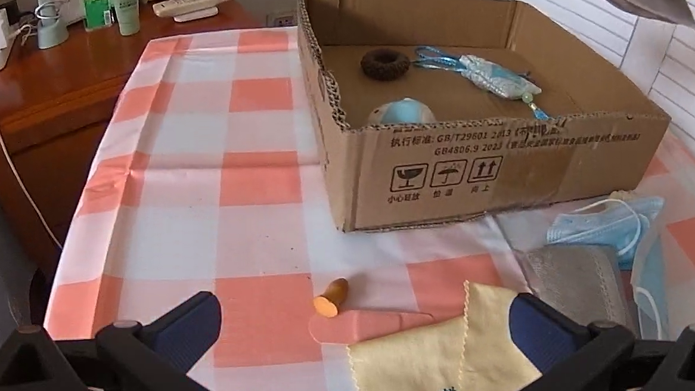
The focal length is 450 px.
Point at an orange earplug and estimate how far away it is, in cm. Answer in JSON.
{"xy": [332, 300], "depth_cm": 22.4}
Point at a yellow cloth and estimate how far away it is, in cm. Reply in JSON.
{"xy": [454, 368], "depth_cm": 20.8}
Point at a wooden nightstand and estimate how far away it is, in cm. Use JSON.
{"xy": [53, 98], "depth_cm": 45.8}
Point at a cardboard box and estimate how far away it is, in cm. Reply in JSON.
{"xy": [484, 158], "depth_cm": 25.2}
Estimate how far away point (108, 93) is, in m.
0.495
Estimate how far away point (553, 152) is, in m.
0.263
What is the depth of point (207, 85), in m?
0.387
